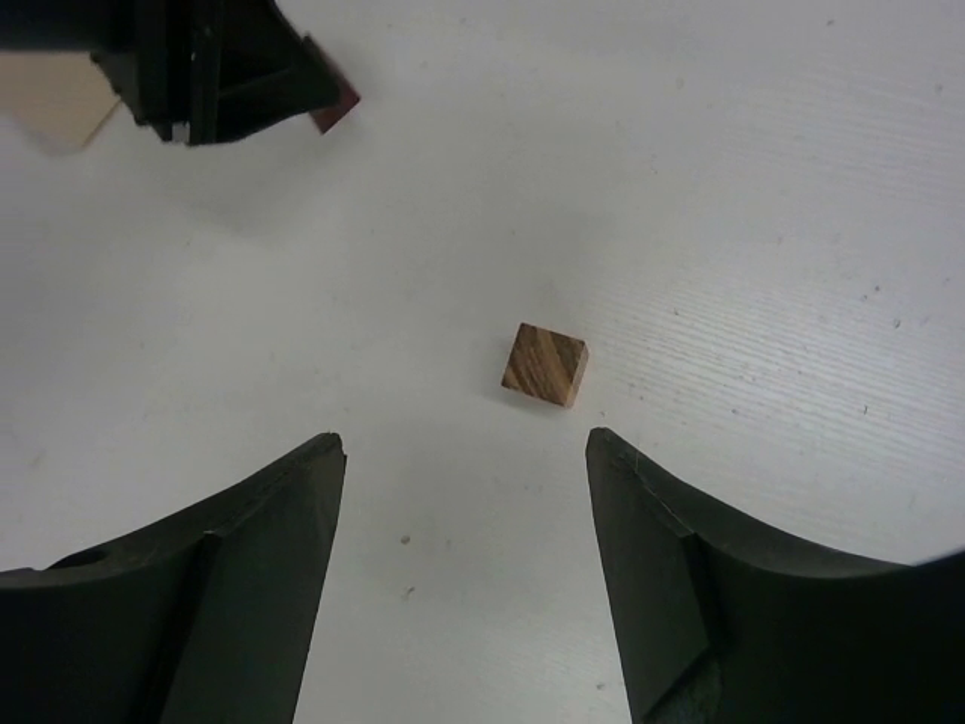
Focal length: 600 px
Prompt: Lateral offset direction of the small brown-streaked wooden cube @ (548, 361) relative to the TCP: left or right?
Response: Right

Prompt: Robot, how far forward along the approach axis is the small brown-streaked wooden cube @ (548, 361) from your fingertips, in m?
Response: 0.084m

